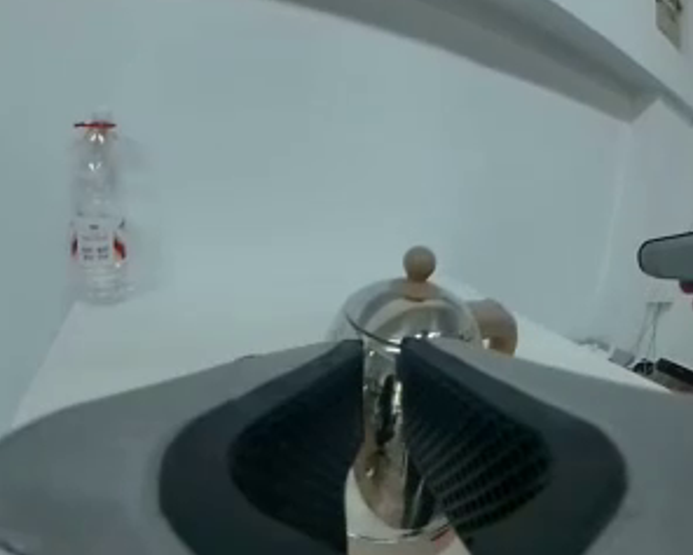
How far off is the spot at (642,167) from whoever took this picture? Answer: The camera is 1169 mm from the spot at (642,167).
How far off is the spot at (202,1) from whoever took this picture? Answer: The camera is 456 mm from the spot at (202,1).
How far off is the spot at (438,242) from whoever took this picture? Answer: The camera is 849 mm from the spot at (438,242).
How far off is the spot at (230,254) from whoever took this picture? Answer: The camera is 660 mm from the spot at (230,254).
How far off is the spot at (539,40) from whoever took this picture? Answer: The camera is 744 mm from the spot at (539,40).
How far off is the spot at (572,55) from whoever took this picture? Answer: The camera is 811 mm from the spot at (572,55).
